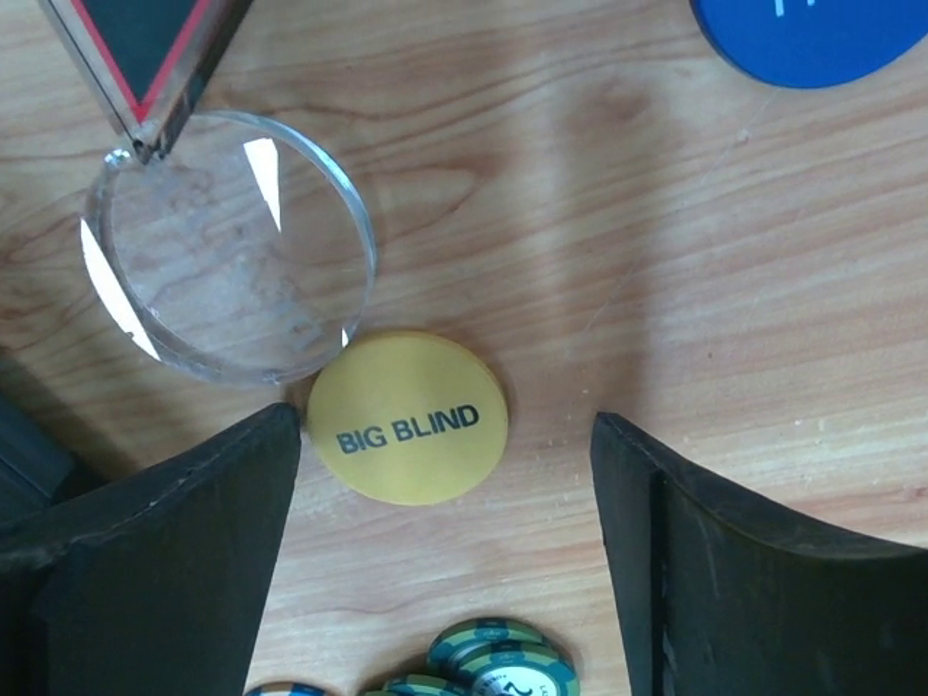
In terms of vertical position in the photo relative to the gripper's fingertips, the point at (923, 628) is further down.
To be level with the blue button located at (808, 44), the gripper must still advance 1.2 inches.
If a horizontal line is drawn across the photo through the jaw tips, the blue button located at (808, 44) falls above it.
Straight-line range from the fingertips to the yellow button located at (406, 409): 0.4 inches.
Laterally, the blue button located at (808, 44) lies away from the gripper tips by 2.6 inches right.
